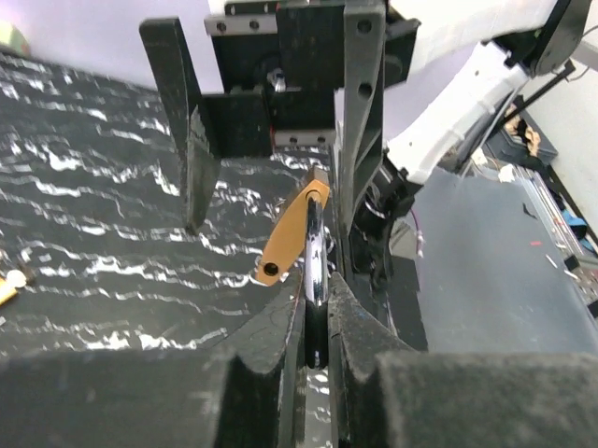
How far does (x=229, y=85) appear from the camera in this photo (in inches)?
10.58

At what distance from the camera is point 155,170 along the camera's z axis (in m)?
0.63

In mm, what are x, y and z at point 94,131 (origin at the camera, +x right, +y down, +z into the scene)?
(-319, -145, 649)

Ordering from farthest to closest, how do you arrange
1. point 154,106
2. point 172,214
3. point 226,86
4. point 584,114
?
1. point 584,114
2. point 154,106
3. point 172,214
4. point 226,86

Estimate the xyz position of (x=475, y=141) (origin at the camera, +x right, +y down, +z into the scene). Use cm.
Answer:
(38.5, -18.1, 86.0)

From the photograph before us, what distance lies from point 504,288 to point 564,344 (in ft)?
0.43

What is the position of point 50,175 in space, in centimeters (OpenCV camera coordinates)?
(-34.0, -6.7, 57.1)

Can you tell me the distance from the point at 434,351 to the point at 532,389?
0.59m

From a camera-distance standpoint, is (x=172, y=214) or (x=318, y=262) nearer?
(x=318, y=262)

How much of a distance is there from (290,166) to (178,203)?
0.22 m

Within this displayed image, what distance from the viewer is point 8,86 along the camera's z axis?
0.66m

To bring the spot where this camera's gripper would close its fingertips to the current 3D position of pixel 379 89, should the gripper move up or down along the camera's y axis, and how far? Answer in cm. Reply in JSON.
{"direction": "up", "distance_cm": 10.1}

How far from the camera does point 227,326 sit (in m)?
0.50

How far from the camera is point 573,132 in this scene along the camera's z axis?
2.57 metres

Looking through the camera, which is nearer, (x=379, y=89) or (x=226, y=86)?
(x=379, y=89)

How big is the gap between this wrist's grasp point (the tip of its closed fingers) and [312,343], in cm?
4.5

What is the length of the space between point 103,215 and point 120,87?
304 mm

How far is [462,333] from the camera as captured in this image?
0.60 m

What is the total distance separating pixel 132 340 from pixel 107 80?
0.50m

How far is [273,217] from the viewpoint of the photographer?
2.115ft

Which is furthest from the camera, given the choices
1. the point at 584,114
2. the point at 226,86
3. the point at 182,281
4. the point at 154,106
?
the point at 584,114

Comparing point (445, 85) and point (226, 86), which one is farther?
point (445, 85)

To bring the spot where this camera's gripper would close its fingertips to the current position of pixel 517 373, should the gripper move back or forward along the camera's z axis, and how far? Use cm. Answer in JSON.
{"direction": "back", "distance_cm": 11.8}

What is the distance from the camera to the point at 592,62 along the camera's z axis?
27.58 inches

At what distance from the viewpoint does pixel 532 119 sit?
9.200 ft

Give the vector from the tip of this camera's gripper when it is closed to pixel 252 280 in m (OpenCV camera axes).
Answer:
(-0.069, 0.058, 0.406)

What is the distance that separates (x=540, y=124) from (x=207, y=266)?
307.4cm
